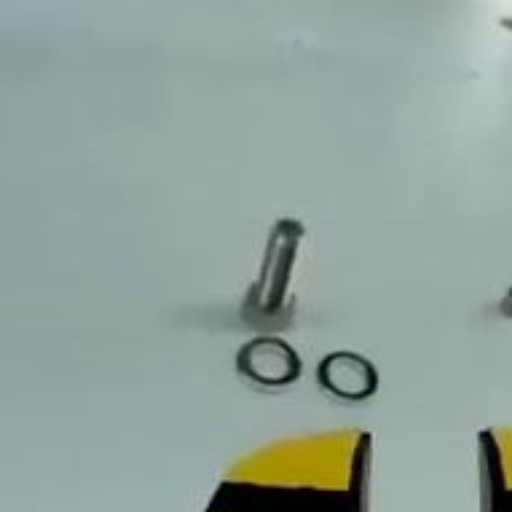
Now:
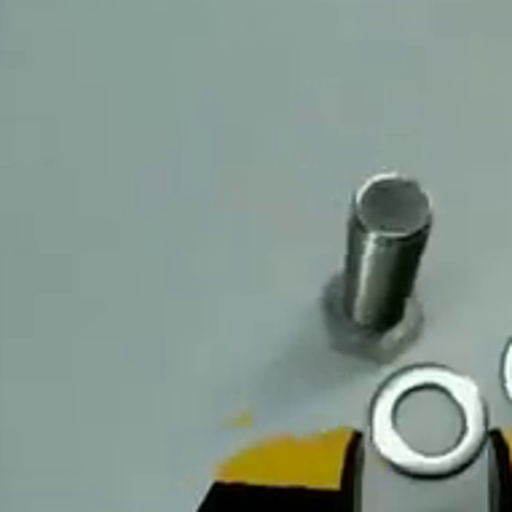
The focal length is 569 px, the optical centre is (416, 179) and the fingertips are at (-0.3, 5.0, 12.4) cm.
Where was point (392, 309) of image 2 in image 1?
[276, 299]
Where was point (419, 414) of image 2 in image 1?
[268, 358]
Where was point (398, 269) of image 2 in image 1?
[281, 268]
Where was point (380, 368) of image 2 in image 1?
[258, 332]
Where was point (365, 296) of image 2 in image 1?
[266, 287]
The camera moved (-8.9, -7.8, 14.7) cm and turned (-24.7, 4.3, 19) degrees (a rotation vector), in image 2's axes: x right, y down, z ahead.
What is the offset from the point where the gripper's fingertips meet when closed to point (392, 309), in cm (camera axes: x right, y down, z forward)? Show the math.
In image 1: (276, 299)
Lens distortion: small
With the camera's turn undone = (276, 299) rotated by (24.7, -4.3, -19) degrees = (239, 101)
Shift in y = 101 − 309 = -208 px
Pixels from centre = 101 − 179 = -78 px
Depth = (focal length × move down − pixels from centre × move ahead) / shift = (569 × (-7.8) − (-78) × 14.7) / (-208) = (-4438.2 − (-1146.6)) / (-208) = -3291.6 / (-208) = 15.8 cm
Right of the camera = (x − centre x) × depth / focal length = (392 − 416) × 15.8 / 569 = -0.7 cm
Down from the camera = (y − centre y) × depth / focal length = (309 − 179) × 15.8 / 569 = 3.6 cm
Offset = (right, down, depth) − fingertips = (-0.7, 3.6, 15.8) − (-0.3, 5.0, 12.4) = (-0.4, -1.4, 3.4) cm
Would the fingertips close on that exact spot? no
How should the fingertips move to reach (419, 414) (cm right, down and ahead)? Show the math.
In image 1: (268, 358)
Lens distortion: significant, but it mostly cancels in the depth
With the camera's turn undone = (268, 358) rotated by (24.7, -4.3, -19) degrees = (256, 156)
Shift in y = 156 − 414 = -258 px
Pixels from centre = 156 − 179 = -23 px
Depth = (focal length × move down − pixels from centre × move ahead) / shift = (569 × (-7.8) − (-23) × 14.7) / (-258) = (-4438.2 − (-338.1)) / (-258) = -4100.1 / (-258) = 15.9 cm
Right of the camera ≈ 0.1 cm
Down from the camera ≈ 7.0 cm
Offset = (right, down, depth) − fingertips = (0.1, 7.0, 15.9) − (-0.3, 5.0, 12.4) = (0.4, 2.0, 3.5) cm
Would the fingertips close on that exact spot? no
